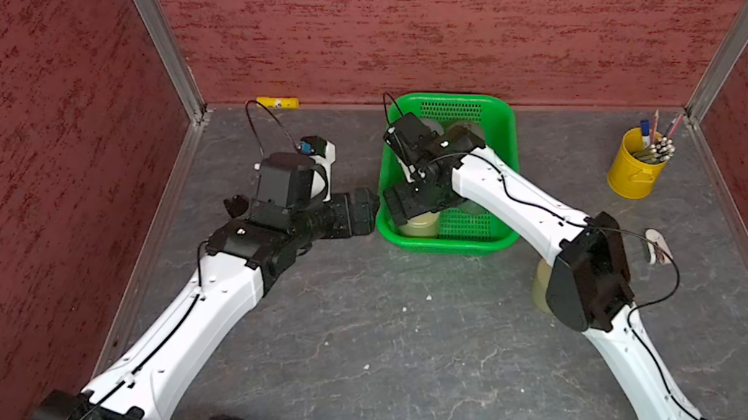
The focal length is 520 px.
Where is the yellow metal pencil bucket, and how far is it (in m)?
(630, 176), 1.018 m
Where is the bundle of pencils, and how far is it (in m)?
(656, 148), 0.941 m
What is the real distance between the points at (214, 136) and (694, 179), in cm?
106.4
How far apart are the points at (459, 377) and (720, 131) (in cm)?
82.2
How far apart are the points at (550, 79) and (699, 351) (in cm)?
62.7
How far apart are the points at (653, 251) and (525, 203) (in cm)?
46.5
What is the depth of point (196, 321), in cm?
48.8
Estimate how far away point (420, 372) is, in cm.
85.3
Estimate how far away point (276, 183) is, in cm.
61.6
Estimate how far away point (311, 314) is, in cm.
91.7
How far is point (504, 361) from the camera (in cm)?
87.0
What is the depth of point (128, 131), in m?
0.992
